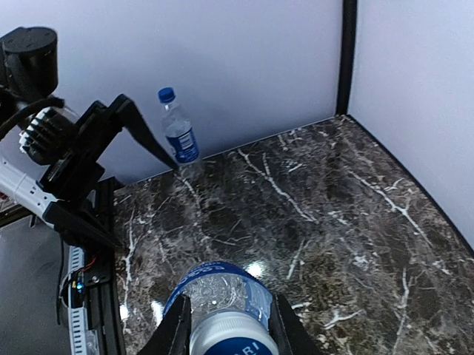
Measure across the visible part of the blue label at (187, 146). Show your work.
Real span ≈ 5.1 cm
Endpoints: (174, 151), (196, 143)
Span in the image = √((196 - 174)² + (151 - 143)²) = 23 px
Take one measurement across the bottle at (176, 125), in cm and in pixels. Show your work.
Real span ≈ 5.6 cm
Endpoints: (164, 130), (190, 121)
Span in the image = √((190 - 164)² + (130 - 121)²) = 28 px
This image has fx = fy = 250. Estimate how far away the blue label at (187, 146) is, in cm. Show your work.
Depth = focal length × real span / span in the image = 250 × 5.1 / 23 = 55.4 cm
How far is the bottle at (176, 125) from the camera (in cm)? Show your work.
Depth = focal length × real span / span in the image = 250 × 5.6 / 28 = 50.0 cm
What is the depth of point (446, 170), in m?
0.419
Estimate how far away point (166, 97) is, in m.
0.453
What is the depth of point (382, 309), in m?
0.341
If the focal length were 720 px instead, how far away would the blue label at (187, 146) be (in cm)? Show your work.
Depth = focal length × real span / span in the image = 720 × 5.1 / 23 = 159.7 cm
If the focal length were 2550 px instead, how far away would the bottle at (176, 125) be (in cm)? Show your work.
Depth = focal length × real span / span in the image = 2550 × 5.6 / 28 = 510.0 cm
